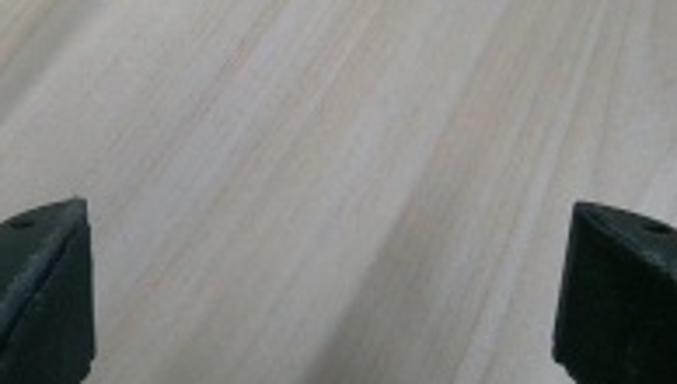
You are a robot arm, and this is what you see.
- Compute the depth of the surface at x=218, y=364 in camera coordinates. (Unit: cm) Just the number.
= 13.0
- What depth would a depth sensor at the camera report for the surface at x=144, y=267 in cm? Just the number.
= 13.5
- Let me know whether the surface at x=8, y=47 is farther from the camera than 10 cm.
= Yes.
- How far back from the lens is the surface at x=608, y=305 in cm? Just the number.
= 8.9
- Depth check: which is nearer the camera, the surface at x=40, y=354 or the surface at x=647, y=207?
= surface at x=40, y=354
